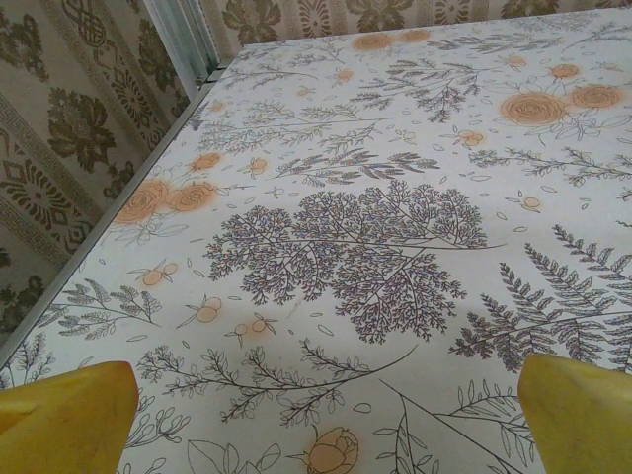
### What's the range from the camera to the metal frame rail at (183, 39), in centimeters?
Around 42.8 cm.

### I want to know how far point (235, 218) is from the camera. Answer in centimeters.
I'd say 24.1 cm.

### Tell me the distance between the camera and point (420, 458). Answer in centimeters.
13.8 cm.

### For this image, determine the depth of point (131, 124). Answer in centimeters.
38.3 cm or so.

### Depth of point (393, 325) from the viewer, in centimeters?
The camera is 17.4 cm from point (393, 325).

### How far off is point (257, 278) from whoever took this picture, in centimeters?
20.6 cm.

### Estimate how far the metal frame rail at (183, 39) lies from point (235, 218) in the physical scene. Answer in centimeters.
roughly 30.0 cm

### Looking at this photo, what's the depth of point (386, 329), in centimeters?
It's about 17.4 cm away.

